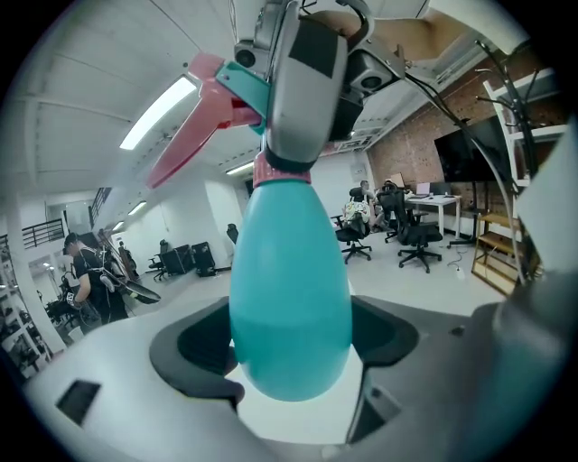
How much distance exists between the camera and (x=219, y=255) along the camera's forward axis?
11.423 feet

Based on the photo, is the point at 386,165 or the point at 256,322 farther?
the point at 386,165

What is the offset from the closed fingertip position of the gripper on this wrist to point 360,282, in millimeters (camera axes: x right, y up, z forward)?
(1084, -729, 1728)

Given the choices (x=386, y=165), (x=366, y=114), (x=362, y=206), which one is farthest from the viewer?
(x=386, y=165)

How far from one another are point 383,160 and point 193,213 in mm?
6208

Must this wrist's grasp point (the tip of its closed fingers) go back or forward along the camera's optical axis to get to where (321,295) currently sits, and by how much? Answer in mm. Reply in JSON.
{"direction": "back", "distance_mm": 53}

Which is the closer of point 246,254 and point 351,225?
point 246,254

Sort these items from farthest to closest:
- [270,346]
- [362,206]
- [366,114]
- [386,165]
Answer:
[386,165] → [366,114] → [362,206] → [270,346]

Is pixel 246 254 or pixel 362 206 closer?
pixel 246 254

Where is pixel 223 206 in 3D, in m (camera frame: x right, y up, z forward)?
(-1.926, 0.746, 3.799)

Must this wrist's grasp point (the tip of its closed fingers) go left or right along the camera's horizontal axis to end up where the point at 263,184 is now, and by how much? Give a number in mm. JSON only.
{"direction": "left", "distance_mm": 21}

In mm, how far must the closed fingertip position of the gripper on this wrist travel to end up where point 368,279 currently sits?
2219

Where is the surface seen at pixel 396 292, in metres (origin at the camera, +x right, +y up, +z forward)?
(1.386, -0.789, 1.377)

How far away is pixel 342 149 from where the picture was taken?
4.612 m

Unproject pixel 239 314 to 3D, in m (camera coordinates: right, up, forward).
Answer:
(-0.024, -0.042, 0.060)

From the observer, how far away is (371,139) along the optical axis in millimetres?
3899

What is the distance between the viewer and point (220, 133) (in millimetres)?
2360

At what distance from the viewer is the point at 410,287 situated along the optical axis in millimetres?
1342

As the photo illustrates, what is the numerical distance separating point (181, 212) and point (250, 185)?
2.977m

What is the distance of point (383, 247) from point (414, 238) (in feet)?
3.493

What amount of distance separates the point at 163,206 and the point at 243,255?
5.161 meters

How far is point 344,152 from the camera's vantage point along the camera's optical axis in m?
4.877

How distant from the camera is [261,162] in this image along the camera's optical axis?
7.1 cm

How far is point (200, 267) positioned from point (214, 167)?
3.052 m

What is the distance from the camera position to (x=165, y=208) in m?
3.357

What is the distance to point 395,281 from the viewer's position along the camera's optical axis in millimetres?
1577

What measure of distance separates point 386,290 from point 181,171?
5.329 metres
